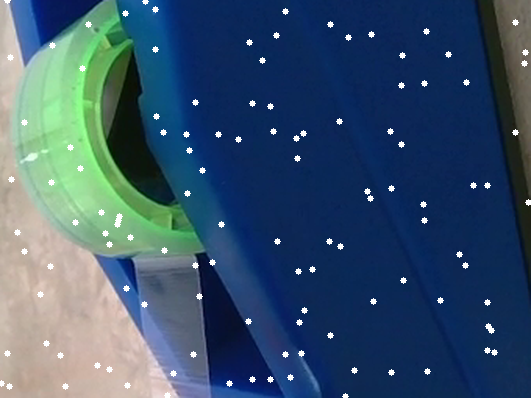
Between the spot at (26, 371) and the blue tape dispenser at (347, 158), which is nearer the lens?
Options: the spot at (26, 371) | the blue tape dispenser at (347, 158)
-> the blue tape dispenser at (347, 158)
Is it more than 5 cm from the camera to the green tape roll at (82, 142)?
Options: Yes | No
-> Yes
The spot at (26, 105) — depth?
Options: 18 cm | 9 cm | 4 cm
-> 9 cm
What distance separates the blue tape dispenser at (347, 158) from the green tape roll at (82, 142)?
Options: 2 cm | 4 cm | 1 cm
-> 4 cm
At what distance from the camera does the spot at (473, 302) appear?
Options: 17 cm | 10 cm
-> 10 cm
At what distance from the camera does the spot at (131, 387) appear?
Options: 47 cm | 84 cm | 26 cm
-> 26 cm
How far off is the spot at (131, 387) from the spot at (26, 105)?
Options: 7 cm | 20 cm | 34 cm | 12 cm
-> 20 cm
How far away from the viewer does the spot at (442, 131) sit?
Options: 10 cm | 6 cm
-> 10 cm
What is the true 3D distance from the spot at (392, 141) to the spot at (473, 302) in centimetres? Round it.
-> 3 cm
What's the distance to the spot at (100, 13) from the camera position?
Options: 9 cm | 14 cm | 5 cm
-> 9 cm
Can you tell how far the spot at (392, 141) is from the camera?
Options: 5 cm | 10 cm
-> 10 cm
